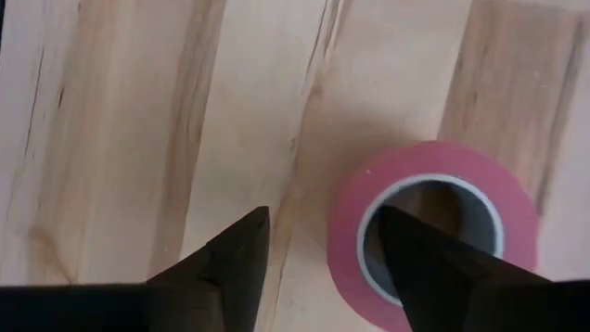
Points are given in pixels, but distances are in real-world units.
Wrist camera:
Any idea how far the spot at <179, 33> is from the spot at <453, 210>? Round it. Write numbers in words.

Thirteen centimetres

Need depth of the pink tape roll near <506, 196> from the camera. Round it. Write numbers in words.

Nine centimetres

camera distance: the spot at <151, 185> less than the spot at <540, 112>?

Nope

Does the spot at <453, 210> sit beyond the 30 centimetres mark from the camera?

Nope

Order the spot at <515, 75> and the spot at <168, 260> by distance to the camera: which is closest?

The spot at <515, 75>

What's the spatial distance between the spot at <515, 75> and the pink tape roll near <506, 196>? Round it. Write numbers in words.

Five centimetres

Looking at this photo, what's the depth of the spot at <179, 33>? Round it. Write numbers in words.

Twelve centimetres

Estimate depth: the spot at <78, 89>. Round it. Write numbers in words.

Thirteen centimetres

